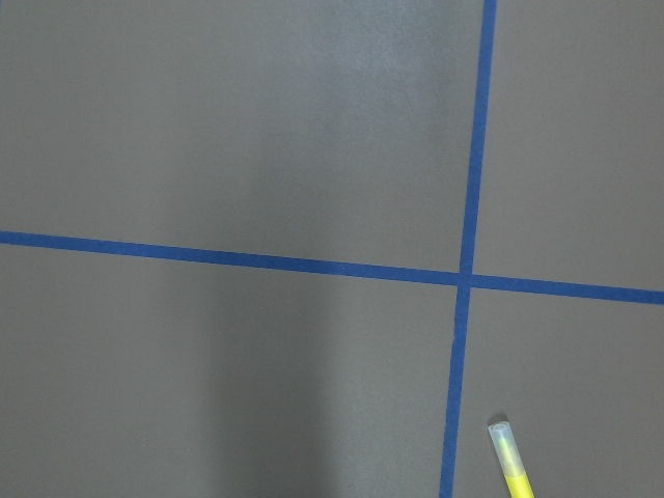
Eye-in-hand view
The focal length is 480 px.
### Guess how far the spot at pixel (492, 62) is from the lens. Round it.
About 36 cm

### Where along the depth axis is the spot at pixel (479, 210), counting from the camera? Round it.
About 36 cm

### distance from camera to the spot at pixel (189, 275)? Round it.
About 37 cm

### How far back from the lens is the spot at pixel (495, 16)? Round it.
About 36 cm

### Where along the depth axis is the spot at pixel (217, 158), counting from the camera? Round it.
About 37 cm

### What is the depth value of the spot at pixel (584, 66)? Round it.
About 36 cm

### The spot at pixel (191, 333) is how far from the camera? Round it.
About 37 cm

